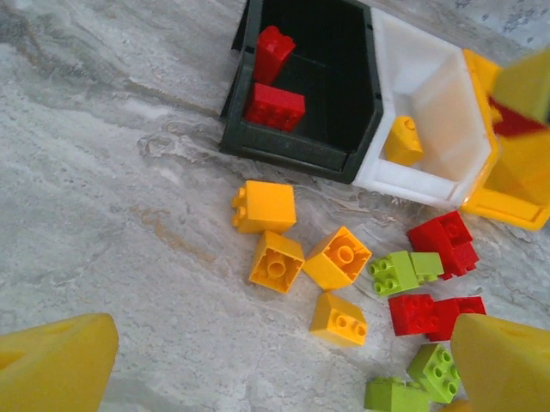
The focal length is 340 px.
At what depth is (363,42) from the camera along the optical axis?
0.31m

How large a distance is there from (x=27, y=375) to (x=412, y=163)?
1.214 feet

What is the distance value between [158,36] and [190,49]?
1.22 inches

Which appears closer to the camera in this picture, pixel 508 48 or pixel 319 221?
pixel 319 221

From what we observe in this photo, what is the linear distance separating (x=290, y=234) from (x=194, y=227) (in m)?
0.08

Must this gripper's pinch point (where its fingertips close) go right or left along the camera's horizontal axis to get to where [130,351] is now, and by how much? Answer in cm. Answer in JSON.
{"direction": "left", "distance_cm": 9.5}

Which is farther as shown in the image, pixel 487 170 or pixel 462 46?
pixel 462 46

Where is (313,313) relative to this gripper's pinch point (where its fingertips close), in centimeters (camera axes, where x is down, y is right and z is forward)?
(5.0, 2.6, 17.3)

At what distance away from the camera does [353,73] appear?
1.042ft

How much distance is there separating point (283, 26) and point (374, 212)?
0.21 metres

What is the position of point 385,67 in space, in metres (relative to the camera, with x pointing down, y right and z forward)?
(-0.126, 0.096, 0.302)

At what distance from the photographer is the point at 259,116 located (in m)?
0.30

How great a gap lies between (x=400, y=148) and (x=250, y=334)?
238 millimetres

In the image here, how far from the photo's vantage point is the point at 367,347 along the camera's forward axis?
0.27 metres

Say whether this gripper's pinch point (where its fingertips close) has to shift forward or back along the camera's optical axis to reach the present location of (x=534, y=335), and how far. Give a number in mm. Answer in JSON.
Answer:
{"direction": "back", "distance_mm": 18}

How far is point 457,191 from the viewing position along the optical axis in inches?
12.80

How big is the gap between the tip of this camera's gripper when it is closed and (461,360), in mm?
48

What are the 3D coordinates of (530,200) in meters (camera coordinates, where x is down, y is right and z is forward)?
(-0.007, 0.286, 0.378)

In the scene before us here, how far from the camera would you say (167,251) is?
0.796 feet

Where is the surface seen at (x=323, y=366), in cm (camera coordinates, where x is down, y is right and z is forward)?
(12.0, 3.3, 25.2)

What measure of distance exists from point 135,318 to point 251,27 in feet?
0.74

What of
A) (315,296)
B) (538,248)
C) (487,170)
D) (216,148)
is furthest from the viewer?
(538,248)

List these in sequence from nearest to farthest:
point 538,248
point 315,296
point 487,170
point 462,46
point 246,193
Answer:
1. point 246,193
2. point 315,296
3. point 487,170
4. point 538,248
5. point 462,46

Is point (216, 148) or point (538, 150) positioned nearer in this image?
point (216, 148)

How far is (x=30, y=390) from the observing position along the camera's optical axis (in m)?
0.06

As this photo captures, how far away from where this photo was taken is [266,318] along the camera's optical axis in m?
0.25

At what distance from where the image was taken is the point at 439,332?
27.9 cm
